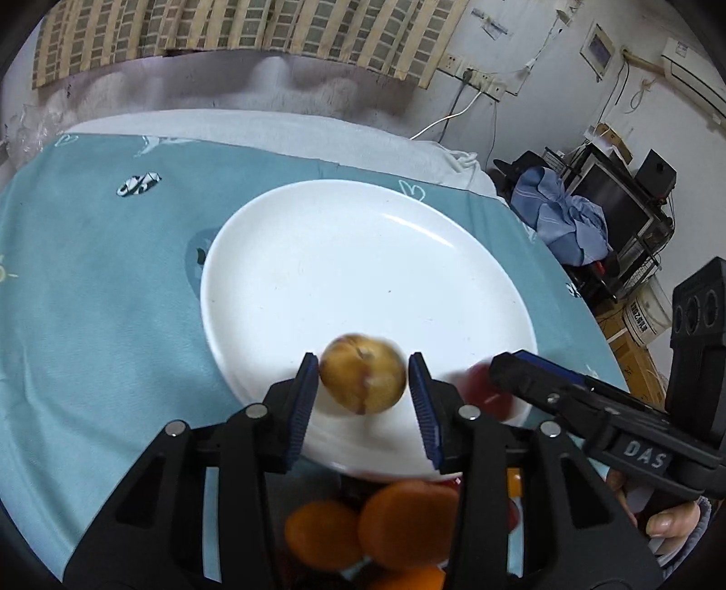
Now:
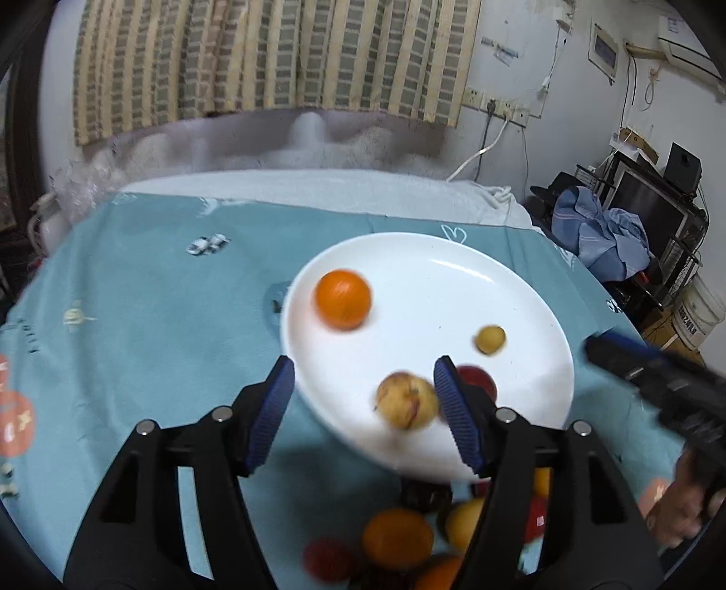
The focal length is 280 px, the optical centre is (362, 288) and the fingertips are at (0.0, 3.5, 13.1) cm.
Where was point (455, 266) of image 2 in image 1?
[411, 224]
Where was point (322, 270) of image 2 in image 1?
[259, 215]
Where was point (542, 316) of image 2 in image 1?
[503, 289]
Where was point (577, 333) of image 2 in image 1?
[536, 310]
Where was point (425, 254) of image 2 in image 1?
[378, 209]
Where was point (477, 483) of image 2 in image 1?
[438, 480]
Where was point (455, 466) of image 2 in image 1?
[405, 462]
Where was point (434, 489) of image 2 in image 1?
[374, 485]
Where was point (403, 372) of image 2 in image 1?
[354, 336]
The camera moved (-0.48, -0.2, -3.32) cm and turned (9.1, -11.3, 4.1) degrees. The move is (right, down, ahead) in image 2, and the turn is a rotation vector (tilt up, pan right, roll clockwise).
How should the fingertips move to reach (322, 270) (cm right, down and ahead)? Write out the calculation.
Same point in image 1: (259, 215)
Lens distortion: small
Without the rotation = (259, 215) rotated by (-9.1, 11.3, -4.1) degrees = (317, 269)
Parallax in x = 317 - 322 = -5 px, too small to triangulate
Depth ≈ 24.7 cm
Right of the camera = (x - centre x) · depth / focal length = (322 - 362) · 24.7 / 280 = -3.5 cm
Down from the camera = (y - centre y) · depth / focal length = (270 - 288) · 24.7 / 280 = -1.6 cm
From the fingertips = (right, down, depth) - fingertips = (-3.5, -1.6, 24.7) - (0.0, 3.5, 13.1) = (-3.5, -5.1, 11.6) cm
Between the fingers? no
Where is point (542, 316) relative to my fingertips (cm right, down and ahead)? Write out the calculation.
Same point in image 1: (503, 289)
Lens distortion: too large to triangulate
Depth ≈ 24.3 cm
Right of the camera ≈ 18.5 cm
Down from the camera ≈ 2.9 cm
From the fingertips = (right, down, depth) - fingertips = (18.5, 2.9, 24.3) - (0.0, 3.5, 13.1) = (18.5, -0.6, 11.2) cm
Between the fingers? no
